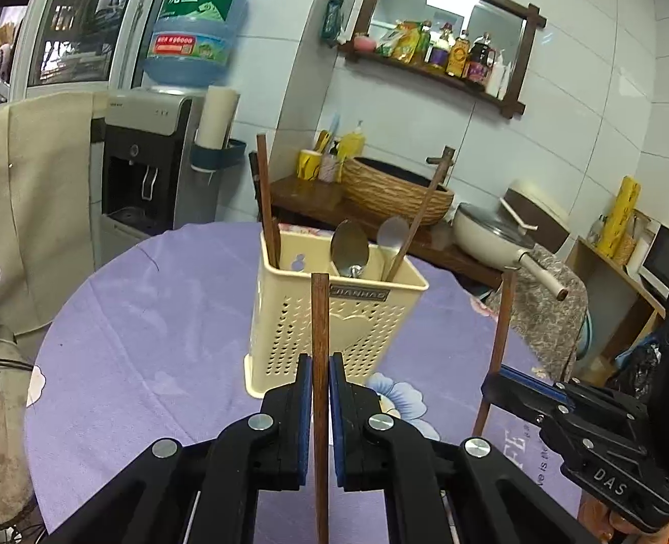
Check which of the surface at (252, 268) and the surface at (149, 270) is farther from the camera. -> surface at (252, 268)
Check which of the surface at (188, 312) and the surface at (554, 246) is farther from the camera. -> surface at (554, 246)
Check which of the surface at (194, 292) and the surface at (232, 387) is farther from the camera. -> surface at (194, 292)
From where this photo was taken, how far away is the surface at (509, 241), in centimetres? Digits only. -> 78.2
